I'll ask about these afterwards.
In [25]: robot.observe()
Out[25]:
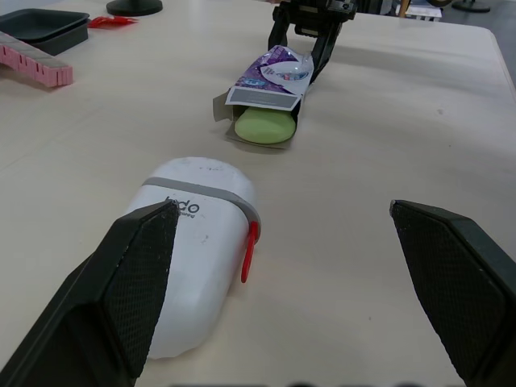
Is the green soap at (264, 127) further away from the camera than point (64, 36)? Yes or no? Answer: No.
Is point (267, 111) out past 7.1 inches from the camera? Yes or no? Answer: Yes.
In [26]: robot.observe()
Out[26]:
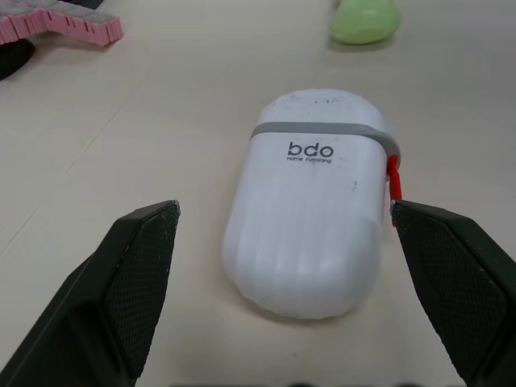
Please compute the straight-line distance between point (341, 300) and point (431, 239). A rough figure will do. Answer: Approximately 2 inches.
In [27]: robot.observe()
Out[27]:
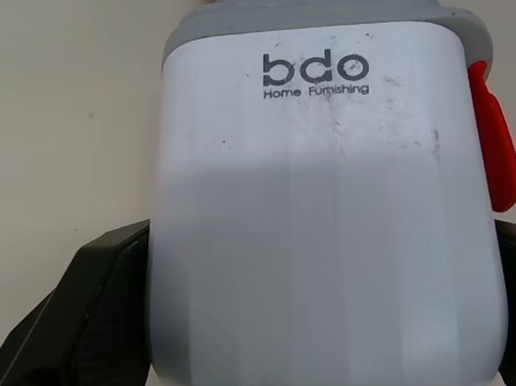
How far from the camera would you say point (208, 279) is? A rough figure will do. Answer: Approximately 3 inches.
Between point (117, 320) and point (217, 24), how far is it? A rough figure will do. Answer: Approximately 2 inches.
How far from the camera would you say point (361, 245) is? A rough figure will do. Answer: Approximately 3 inches.
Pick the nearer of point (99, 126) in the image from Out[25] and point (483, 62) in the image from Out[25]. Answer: Point (99, 126) in the image from Out[25].
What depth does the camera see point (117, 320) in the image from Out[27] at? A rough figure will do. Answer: Approximately 3 inches.
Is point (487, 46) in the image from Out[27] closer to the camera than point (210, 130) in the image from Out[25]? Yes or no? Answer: Yes.
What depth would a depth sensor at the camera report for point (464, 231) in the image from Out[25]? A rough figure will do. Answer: Approximately 3 inches.
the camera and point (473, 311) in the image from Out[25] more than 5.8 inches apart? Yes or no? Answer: No.
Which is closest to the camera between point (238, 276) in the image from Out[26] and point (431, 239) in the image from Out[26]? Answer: Point (431, 239) in the image from Out[26].
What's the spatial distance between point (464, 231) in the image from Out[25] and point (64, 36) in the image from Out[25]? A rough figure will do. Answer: Approximately 20 inches.
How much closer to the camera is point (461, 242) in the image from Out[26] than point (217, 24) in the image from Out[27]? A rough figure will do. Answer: 1 inch.
